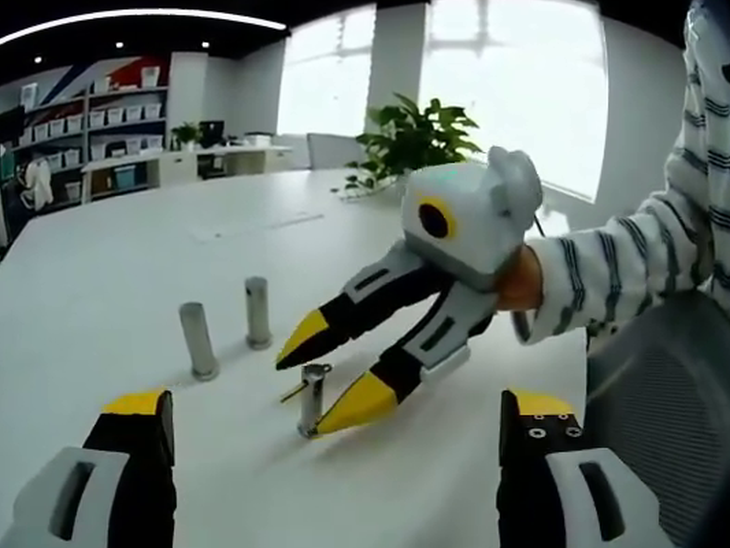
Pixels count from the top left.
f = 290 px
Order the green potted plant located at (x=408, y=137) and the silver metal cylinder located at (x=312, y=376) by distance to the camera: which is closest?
The silver metal cylinder sits closer.
